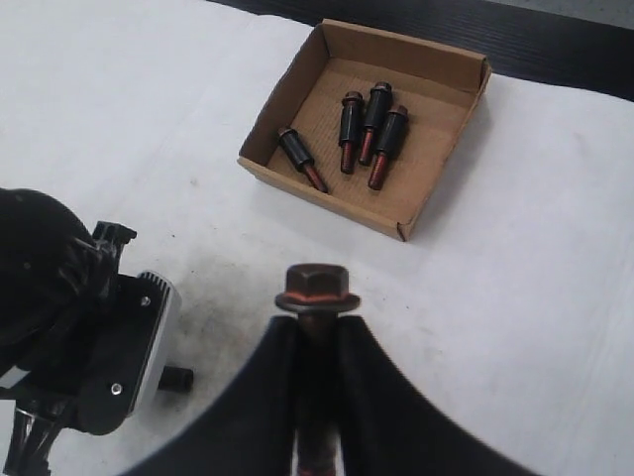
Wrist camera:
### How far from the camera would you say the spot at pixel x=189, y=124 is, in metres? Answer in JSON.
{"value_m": 0.490}

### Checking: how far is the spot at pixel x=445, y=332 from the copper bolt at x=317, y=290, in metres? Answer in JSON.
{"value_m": 0.266}

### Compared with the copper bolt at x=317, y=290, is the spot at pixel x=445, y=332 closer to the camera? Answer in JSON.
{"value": false}

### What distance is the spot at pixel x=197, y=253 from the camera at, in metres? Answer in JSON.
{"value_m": 0.431}

